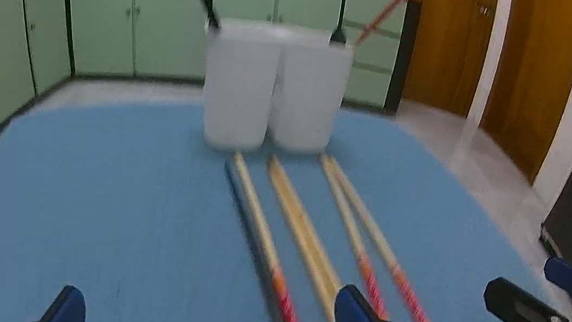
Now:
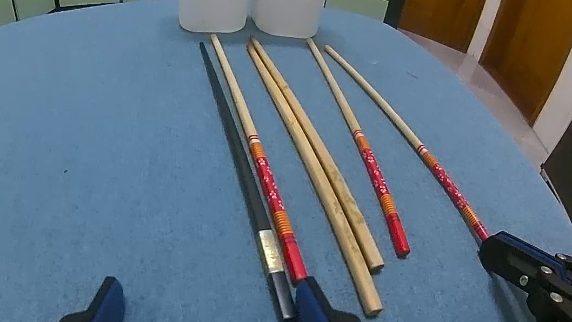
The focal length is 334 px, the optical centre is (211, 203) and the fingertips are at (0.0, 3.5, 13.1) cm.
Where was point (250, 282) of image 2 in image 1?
out of view
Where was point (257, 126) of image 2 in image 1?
[278, 256]
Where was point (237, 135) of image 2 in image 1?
[263, 265]
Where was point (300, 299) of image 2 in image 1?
out of view
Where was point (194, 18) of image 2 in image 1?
[219, 135]
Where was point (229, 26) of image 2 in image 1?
[250, 142]
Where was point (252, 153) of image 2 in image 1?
[274, 285]
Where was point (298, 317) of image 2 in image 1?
out of view
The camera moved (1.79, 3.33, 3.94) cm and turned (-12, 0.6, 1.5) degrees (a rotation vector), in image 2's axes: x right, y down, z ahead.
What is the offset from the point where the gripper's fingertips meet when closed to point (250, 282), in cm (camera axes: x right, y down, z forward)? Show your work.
Match in image 1: out of view, so can't triangulate
Estimated depth ~ 12.9 cm
Right of the camera = (x - centre x) * depth / focal length = (250 - 211) * 12.9 / 334 = 1.5 cm
Down from the camera = (y - centre y) * depth / focal length = (282 - 203) * 12.9 / 334 = 3.1 cm
Offset = (right, down, depth) - fingertips = (1.5, 3.1, 12.9) - (0.0, 3.5, 13.1) = (1.5, -0.4, -0.2) cm
Between the fingers? yes
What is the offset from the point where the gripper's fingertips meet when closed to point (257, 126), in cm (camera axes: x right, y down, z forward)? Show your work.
Match in image 1: (278, 256)
Lens distortion: small
With the camera's turn undone = (278, 256) rotated by (12, -0.6, -1.5) degrees = (274, 184)
Shift in y = 184 - 126 = 58 px
Pixels from centre = 184 - 203 = -19 px
Depth = (focal length * move down - pixels from centre * move ahead) / shift = (334 * 3.33 - (-19) * 3.94) / 58 = (1112.22 - (-74.86)) / 58 = 1187.08 / 58 = 20.5 cm
Right of the camera ~ 2.9 cm
Down from the camera ~ -4.8 cm
Offset = (right, down, depth) - fingertips = (2.9, -4.8, 20.5) - (0.0, 3.5, 13.1) = (2.9, -8.3, 7.4) cm
Between the fingers? no
